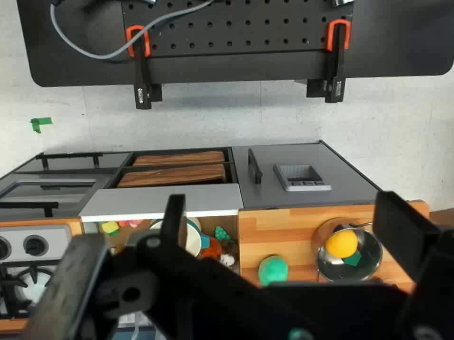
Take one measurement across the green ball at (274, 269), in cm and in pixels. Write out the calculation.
Physical size ≈ 6.4 cm
Edges: (258, 273), (287, 266)
Apparent size = √((287 − 258)² + (273 − 266)²) = 30 px
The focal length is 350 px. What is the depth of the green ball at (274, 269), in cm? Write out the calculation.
Depth = focal length × physical size / apparent size = 350 × 6.4 / 30 = 74.7 cm
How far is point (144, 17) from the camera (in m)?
0.530
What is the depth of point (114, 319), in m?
0.111
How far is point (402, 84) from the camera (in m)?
1.220
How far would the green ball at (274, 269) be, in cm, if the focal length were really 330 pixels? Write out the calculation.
Depth = focal length × physical size / apparent size = 330 × 6.4 / 30 = 70.4 cm
